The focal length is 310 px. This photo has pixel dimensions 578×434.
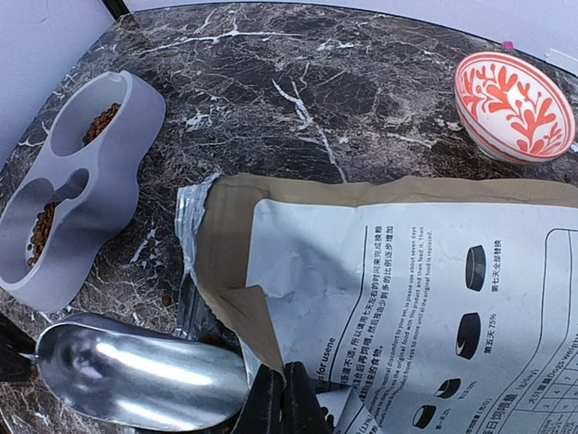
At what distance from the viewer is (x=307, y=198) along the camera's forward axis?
0.16 m

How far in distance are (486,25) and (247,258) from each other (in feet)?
1.41

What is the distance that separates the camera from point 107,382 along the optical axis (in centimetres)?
12.3

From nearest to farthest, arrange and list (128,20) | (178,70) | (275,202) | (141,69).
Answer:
(275,202)
(178,70)
(141,69)
(128,20)

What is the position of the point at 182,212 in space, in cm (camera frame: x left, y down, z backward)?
(4.8, -0.2, -14.8)

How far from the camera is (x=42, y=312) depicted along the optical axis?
0.26 m

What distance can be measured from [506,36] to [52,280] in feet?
2.00

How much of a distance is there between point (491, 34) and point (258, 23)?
1.069 ft

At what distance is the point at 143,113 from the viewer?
301 millimetres

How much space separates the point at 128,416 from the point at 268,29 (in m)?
0.43

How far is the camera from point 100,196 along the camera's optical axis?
25.3 centimetres

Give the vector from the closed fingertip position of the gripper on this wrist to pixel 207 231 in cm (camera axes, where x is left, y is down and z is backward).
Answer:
(3.5, -4.6, -4.9)

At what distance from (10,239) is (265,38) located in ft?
1.34

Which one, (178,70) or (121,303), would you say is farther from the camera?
(178,70)

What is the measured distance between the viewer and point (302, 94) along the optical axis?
0.982 ft

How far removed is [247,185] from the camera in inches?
6.28

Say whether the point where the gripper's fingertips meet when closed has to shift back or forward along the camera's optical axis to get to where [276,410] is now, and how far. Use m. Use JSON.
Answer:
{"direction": "back", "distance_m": 0.025}

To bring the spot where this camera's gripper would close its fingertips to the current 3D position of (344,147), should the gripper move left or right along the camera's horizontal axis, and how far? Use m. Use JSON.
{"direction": "right", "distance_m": 0.056}

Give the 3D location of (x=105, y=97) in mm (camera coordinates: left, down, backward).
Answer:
(232, -159, -344)

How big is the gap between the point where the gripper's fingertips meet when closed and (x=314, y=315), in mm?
50

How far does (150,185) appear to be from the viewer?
29.5 cm

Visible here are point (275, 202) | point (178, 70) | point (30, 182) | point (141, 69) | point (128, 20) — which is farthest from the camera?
point (128, 20)

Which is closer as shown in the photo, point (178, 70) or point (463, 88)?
point (463, 88)

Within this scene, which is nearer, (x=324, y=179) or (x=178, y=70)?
(x=324, y=179)

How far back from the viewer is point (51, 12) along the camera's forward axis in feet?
1.33

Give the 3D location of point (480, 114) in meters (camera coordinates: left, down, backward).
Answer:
(-0.182, -0.095, -0.232)
